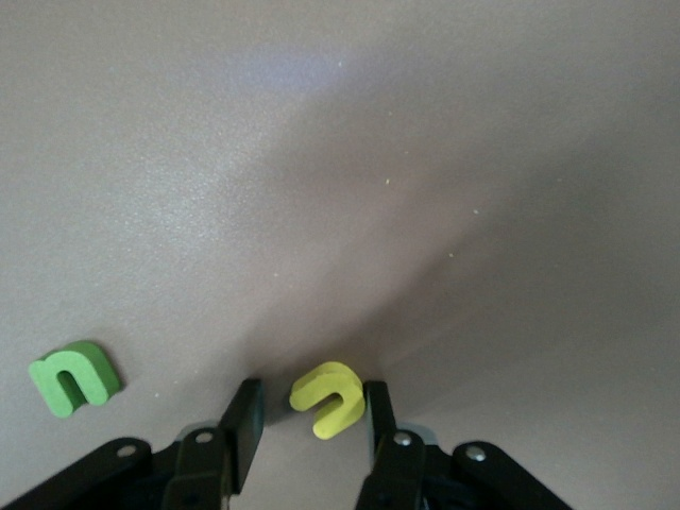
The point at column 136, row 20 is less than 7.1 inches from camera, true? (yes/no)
yes
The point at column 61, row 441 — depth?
16.4 centimeters
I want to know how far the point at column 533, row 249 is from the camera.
14.3 centimeters
